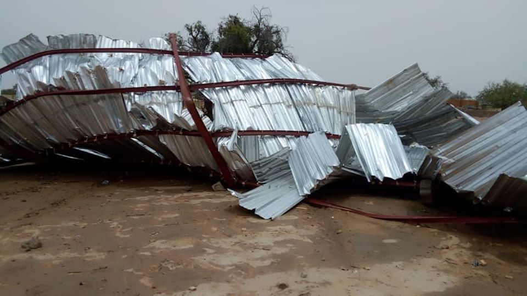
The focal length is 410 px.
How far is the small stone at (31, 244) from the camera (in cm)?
429.3
